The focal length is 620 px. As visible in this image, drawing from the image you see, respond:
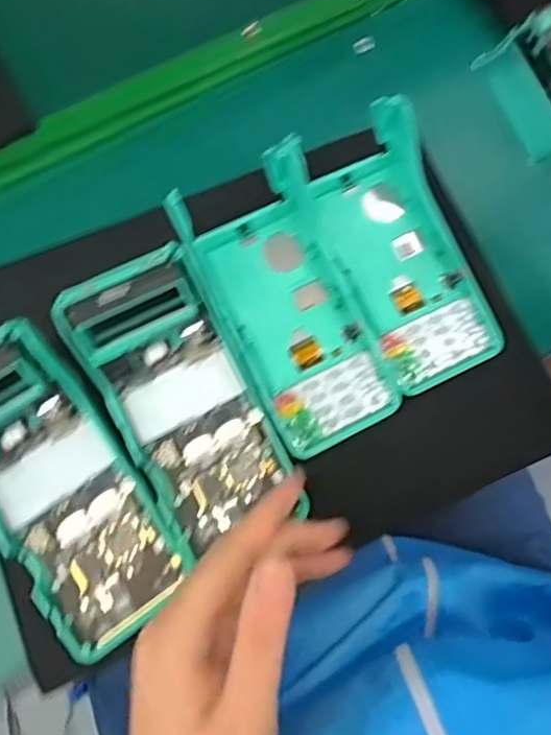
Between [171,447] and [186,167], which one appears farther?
[186,167]

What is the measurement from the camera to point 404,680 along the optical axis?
27.0cm

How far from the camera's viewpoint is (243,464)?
0.37m

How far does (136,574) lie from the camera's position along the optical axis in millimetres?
356

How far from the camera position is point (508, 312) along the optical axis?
1.307 feet

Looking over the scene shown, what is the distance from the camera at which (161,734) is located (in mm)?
251

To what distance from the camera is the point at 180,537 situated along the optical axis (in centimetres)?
35.7

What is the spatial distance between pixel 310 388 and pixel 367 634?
14.5 centimetres

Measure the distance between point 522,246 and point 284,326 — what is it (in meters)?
0.23

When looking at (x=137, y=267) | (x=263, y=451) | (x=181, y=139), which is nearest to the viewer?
(x=137, y=267)

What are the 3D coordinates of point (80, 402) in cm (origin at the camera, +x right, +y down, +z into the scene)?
(-10.7, 1.9, 35.6)

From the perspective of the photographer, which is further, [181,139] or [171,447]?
[181,139]

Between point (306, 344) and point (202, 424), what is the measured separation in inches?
3.14

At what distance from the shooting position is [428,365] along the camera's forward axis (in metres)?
0.38

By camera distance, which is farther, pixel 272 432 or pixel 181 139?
pixel 181 139

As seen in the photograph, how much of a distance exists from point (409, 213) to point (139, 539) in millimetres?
262

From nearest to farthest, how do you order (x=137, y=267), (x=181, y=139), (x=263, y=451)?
(x=137, y=267) → (x=263, y=451) → (x=181, y=139)

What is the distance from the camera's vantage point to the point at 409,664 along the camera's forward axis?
0.911ft

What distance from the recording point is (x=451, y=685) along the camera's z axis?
10.39 inches

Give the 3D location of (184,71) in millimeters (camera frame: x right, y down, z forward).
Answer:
(-65, -211, 439)

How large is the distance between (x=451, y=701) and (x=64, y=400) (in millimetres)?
242

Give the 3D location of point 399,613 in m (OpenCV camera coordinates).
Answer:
(0.073, 0.145, 0.373)

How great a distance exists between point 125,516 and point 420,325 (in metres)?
0.21
